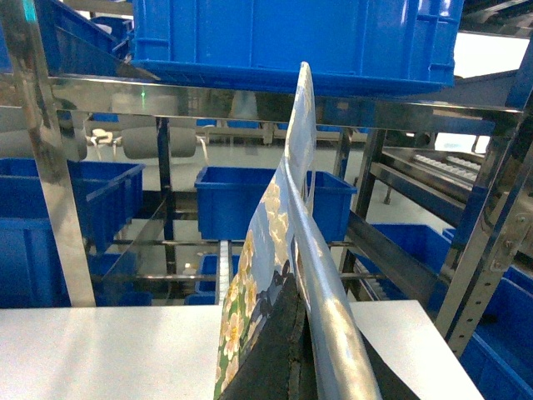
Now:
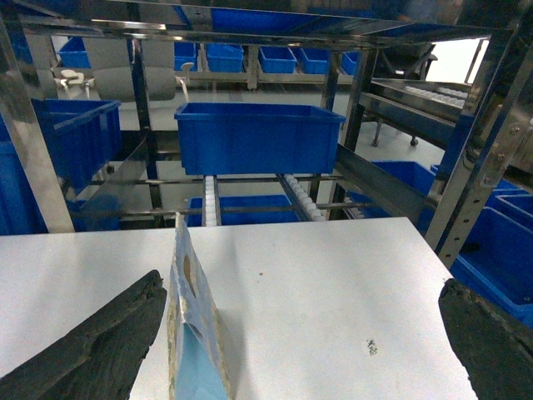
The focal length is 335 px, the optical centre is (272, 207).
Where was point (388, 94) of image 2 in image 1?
[398, 165]
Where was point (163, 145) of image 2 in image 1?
[181, 205]
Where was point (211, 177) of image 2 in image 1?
[225, 243]
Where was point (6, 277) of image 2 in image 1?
[28, 355]
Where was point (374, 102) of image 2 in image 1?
[384, 172]
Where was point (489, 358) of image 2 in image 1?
on the gripper
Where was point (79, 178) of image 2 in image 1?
[101, 243]
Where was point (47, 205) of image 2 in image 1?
[73, 282]
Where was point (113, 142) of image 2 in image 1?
[135, 202]
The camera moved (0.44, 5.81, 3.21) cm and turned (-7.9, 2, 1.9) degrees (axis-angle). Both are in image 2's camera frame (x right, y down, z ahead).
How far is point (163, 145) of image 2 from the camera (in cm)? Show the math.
Match in image 1: (181, 205)
Lens distortion: small
With the camera's turn undone = (181, 205) rotated by (7.9, -2, -1.9) degrees = (167, 162)
Disparity in y = 162 - 145 = 17 px
Pixels from centre = 162 - 207 = -45 px
Depth = (focal length * move down - pixels from centre * move ahead) / disparity = (335 * 5.81 - (-45) * 3.21) / 17 = (1946.35 - (-144.45)) / 17 = 2090.8 / 17 = 123.0 cm
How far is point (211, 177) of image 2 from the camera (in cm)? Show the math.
Match in image 1: (225, 243)
Lens distortion: small
With the camera's turn undone = (225, 243) rotated by (7.9, -2, -1.9) degrees = (214, 198)
Disparity in y = 198 - 177 = 21 px
Pixels from centre = 198 - 207 = -9 px
Depth = (focal length * move down - pixels from centre * move ahead) / disparity = (335 * 5.81 - (-9) * 3.21) / 21 = (1946.35 - (-28.89)) / 21 = 1975.24 / 21 = 94.1 cm
